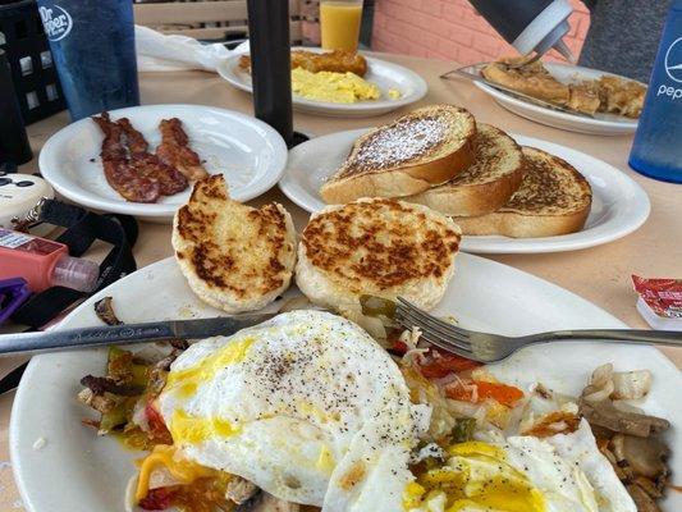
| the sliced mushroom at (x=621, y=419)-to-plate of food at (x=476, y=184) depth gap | 152 mm |
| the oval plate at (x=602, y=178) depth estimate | 627 mm |
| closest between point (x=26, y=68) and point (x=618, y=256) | point (x=618, y=256) |
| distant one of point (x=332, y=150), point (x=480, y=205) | point (x=332, y=150) |
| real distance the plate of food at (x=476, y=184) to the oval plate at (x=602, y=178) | 133 mm |
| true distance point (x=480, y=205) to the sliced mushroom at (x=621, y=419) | 195 mm |
